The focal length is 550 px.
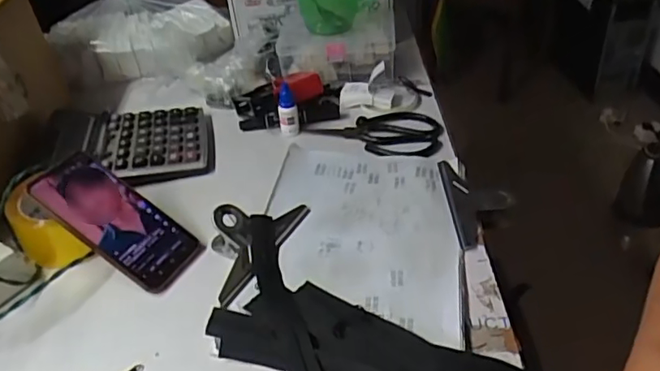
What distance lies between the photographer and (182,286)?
0.544 meters

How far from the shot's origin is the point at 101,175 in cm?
57.8

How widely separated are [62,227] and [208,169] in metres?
0.188

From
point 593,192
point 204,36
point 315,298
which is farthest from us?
point 593,192

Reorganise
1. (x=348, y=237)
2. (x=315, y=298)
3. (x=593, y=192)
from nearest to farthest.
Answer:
(x=315, y=298)
(x=348, y=237)
(x=593, y=192)

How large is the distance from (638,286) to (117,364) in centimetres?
195.2

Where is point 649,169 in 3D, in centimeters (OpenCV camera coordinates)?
(92.5, -4.7, 156.1)

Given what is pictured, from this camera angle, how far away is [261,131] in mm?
759

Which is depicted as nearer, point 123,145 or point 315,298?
point 315,298

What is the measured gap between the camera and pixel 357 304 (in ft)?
1.636

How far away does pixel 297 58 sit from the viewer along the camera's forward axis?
811 millimetres

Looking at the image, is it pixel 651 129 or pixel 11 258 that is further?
pixel 651 129

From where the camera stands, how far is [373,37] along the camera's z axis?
0.865 m

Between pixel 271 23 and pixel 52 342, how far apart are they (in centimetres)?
61.9

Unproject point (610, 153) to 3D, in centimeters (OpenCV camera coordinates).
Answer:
(101.5, -11.5, 195.1)

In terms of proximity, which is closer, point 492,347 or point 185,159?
point 492,347

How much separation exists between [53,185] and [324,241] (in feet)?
0.890

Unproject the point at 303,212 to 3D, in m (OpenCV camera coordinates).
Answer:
(-0.029, 0.029, 0.599)

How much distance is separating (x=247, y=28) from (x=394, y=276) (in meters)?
0.559

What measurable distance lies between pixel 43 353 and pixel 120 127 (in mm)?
333

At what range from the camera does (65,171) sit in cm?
56.2

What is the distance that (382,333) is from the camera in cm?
45.4

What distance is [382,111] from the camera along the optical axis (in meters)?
0.770
